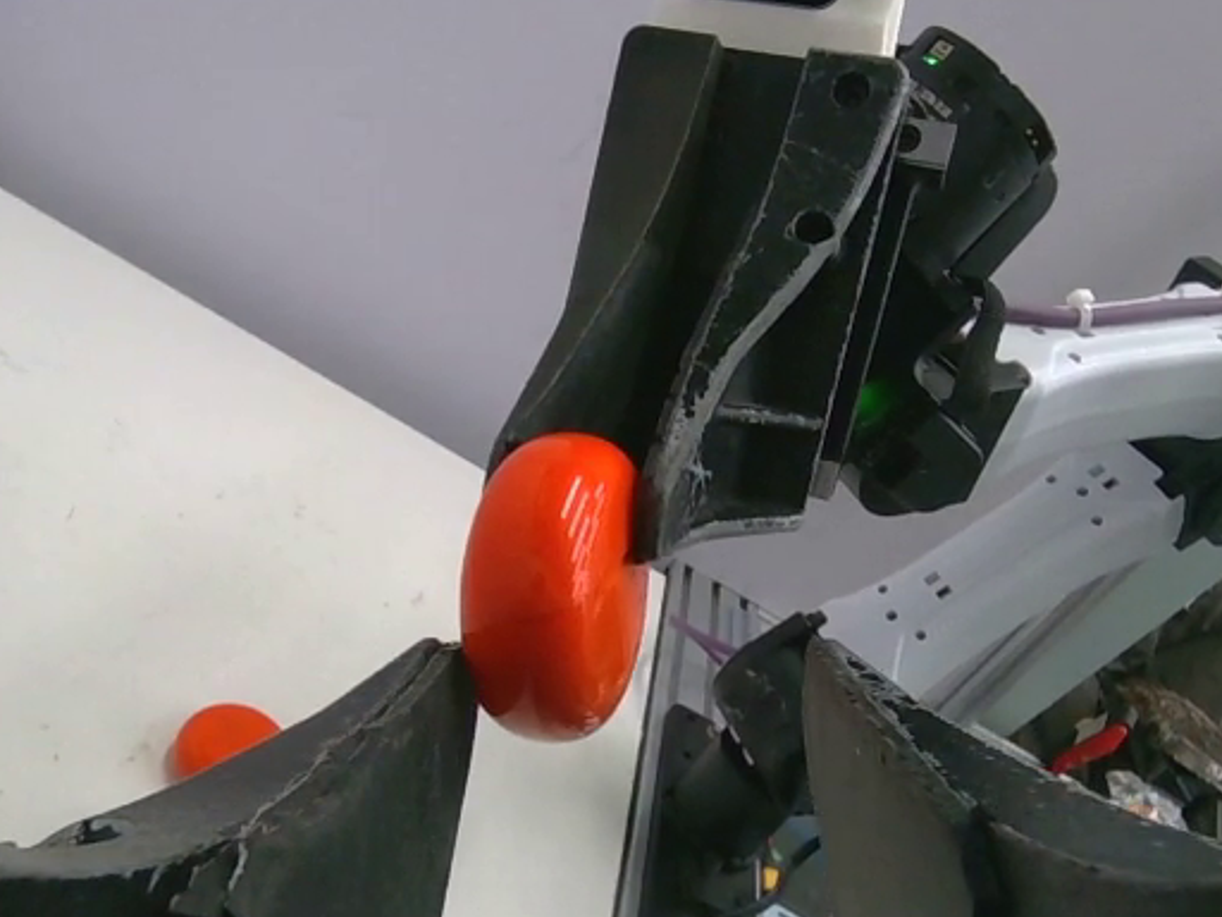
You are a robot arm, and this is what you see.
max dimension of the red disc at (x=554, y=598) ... 4.6 centimeters
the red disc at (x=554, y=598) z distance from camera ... 13.2 centimeters
